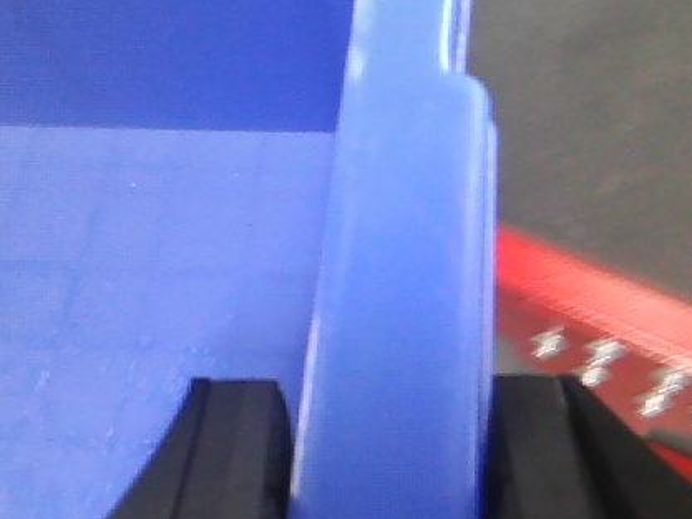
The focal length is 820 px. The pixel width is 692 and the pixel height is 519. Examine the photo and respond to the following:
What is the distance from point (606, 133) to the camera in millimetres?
510

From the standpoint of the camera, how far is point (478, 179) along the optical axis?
0.110 m

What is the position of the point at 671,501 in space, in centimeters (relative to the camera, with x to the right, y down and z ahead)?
(3.2, 2.3, 8.1)

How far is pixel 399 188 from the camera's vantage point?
0.109 metres

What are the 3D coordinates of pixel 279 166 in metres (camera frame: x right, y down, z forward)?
(-0.026, -0.036, 0.320)

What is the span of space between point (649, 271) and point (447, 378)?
404 mm

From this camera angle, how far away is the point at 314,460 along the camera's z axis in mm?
97

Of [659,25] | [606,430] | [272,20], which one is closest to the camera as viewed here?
[606,430]

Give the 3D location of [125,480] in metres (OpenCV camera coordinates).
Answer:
(-0.072, 0.071, 0.275)

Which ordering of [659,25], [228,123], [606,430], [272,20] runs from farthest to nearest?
[659,25]
[228,123]
[272,20]
[606,430]

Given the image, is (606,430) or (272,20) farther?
(272,20)

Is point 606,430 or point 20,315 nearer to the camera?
point 606,430

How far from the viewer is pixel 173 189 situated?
316mm

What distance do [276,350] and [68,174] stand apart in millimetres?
111

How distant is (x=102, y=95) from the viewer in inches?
11.83

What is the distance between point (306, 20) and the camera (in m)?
0.261

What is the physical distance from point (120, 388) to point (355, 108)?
0.647 feet

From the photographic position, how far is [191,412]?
102mm

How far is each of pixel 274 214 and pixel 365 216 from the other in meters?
0.205

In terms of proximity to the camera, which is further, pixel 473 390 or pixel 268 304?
pixel 268 304

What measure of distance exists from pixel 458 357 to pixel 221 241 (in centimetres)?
21.5

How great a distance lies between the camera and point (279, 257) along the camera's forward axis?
30.1cm
